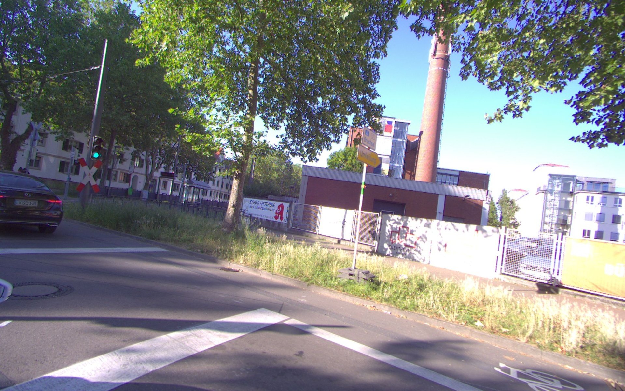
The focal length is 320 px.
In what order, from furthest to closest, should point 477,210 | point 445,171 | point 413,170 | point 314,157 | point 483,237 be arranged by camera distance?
point 445,171
point 413,170
point 477,210
point 314,157
point 483,237

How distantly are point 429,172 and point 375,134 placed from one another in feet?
153

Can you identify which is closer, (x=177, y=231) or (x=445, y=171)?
(x=177, y=231)

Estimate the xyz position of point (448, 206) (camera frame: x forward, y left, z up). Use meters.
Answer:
(25.67, -10.75, -0.19)

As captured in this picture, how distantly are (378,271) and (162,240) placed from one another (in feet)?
20.7

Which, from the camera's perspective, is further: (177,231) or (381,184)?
(381,184)

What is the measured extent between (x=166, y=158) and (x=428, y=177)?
42892mm

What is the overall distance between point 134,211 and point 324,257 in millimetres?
6595

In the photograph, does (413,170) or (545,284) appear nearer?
(545,284)

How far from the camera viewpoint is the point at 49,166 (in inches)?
1663

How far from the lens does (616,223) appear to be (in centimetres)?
7207

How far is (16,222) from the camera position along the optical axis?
700cm

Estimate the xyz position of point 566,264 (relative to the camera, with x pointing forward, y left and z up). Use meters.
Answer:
(9.87, -7.76, -1.79)

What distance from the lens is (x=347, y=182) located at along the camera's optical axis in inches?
1029

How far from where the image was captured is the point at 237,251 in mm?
8962

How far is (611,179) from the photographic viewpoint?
77816 millimetres

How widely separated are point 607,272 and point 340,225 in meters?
10.5

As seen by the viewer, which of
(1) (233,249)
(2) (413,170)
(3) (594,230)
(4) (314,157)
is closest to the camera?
(1) (233,249)

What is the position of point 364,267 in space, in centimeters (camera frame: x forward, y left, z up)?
(875, -136, -165)

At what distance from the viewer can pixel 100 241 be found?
842 cm

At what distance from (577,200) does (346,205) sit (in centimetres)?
7789

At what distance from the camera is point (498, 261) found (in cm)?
1113

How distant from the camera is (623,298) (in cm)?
885
